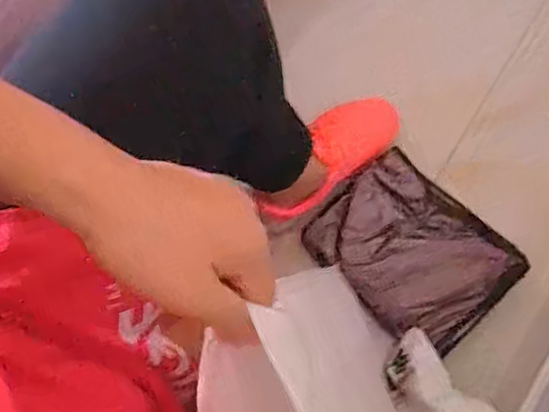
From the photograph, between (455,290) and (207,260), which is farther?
(455,290)

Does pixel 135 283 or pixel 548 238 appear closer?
pixel 135 283

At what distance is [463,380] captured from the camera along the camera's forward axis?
713mm

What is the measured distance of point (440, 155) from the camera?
82.1cm

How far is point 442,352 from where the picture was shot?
0.739 m

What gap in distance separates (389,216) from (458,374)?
21.1cm

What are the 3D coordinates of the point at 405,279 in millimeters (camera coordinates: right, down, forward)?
(168, 94, 757)

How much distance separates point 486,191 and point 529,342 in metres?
0.203

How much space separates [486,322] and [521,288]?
0.199 feet

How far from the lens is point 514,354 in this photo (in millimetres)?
701

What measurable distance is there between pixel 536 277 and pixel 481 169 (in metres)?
0.162

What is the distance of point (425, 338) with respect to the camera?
736 mm

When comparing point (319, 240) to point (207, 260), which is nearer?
point (207, 260)

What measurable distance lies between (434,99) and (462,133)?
68mm

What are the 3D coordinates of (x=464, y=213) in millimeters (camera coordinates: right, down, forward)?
(249, 10, 771)

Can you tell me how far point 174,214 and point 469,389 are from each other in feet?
1.783

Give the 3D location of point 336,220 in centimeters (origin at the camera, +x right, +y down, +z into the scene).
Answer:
(8.2, 1.9, 77.7)

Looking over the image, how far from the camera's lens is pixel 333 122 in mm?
773

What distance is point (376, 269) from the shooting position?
76.4cm

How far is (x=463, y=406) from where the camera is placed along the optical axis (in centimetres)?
63.6

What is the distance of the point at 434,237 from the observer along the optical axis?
0.758m
